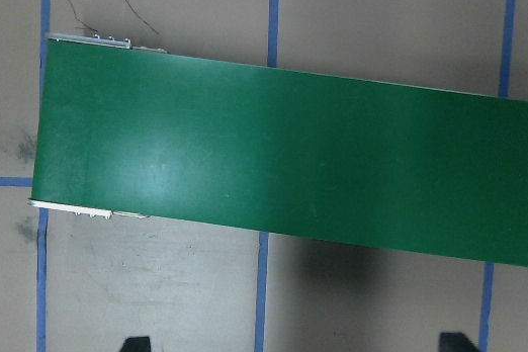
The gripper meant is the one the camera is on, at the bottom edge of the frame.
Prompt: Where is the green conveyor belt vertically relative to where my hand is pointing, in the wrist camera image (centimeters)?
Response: 5.3 centimeters up

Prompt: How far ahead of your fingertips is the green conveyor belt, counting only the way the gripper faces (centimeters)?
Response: 27.4 centimeters

